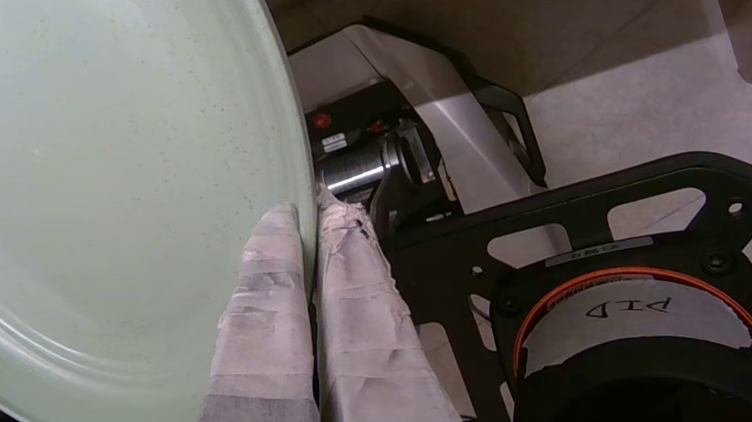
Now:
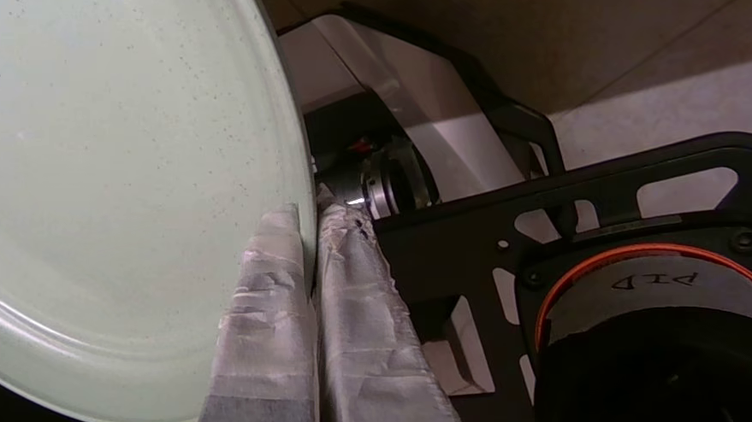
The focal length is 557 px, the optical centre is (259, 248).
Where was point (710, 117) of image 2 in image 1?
[641, 94]
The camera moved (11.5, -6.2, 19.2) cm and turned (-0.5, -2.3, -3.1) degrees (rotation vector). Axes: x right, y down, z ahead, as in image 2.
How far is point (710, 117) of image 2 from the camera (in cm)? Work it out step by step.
In image 1: (641, 94)
Lens distortion: too large to triangulate
Depth ≈ 70.5 cm
